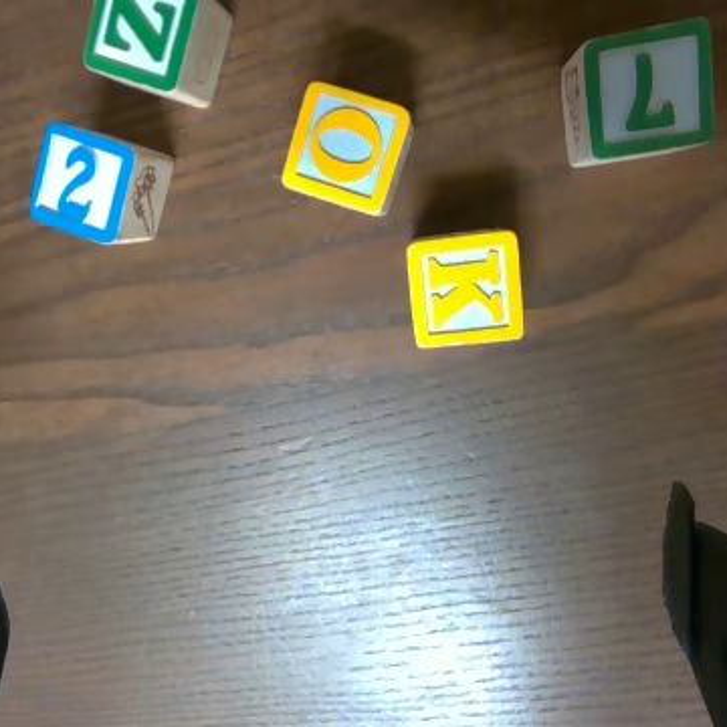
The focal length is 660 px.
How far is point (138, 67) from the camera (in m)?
0.185
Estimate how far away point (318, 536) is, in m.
0.240
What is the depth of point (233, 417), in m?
0.236
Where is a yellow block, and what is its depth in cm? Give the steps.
Location: (346, 120)
Edges: (332, 203), (365, 95)
Span in pixels = √((365 − 332)² + (203 − 95)²) = 113 px
True span ≈ 3.0 cm
Depth = focal length × true span ÷ span in pixels = 660 × 3.0 ÷ 113 = 17.5 cm
